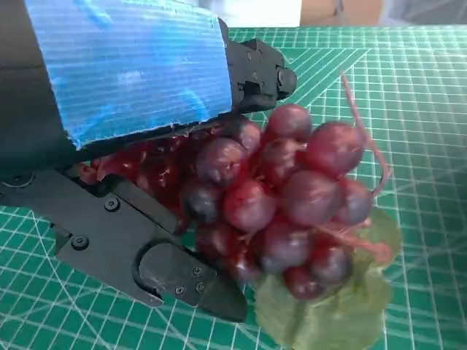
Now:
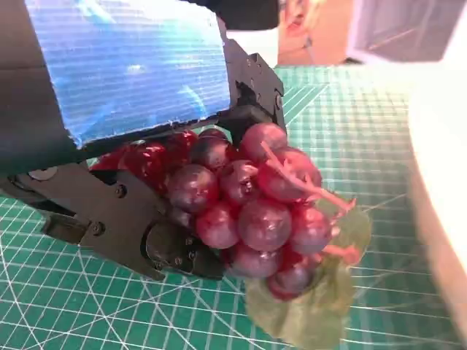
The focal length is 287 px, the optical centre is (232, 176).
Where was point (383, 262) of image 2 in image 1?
[430, 240]
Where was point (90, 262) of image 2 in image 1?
hidden
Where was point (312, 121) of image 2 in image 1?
[351, 90]
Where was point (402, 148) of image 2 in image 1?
[453, 120]
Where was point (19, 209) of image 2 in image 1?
hidden
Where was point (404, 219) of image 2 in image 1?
[455, 195]
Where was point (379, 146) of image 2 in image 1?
[426, 117]
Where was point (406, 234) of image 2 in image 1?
[457, 212]
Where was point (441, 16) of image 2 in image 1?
out of view
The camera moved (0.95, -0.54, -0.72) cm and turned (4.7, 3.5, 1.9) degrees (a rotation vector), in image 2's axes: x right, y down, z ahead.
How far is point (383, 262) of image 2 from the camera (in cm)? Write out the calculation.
Match in image 1: (430, 240)
Lens distortion: small
Without the rotation = (430, 240) rotated by (-4.7, -3.5, -1.9) degrees = (411, 256)
Disparity in x = 411 − 383 = 28 px
Pixels from centre = 411 − 232 = 179 px
Depth = (focal length × move right − pixels from centre × move ahead) ÷ disparity = (287 × 0.95 − 179 × (-0.72)) ÷ 28 = (272.65 − (-128.88)) ÷ 28 = 401.53 ÷ 28 = 14.3 cm
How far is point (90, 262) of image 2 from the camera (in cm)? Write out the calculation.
Match in image 1: hidden, so can't triangulate
Estimated depth ≈ 15.9 cm
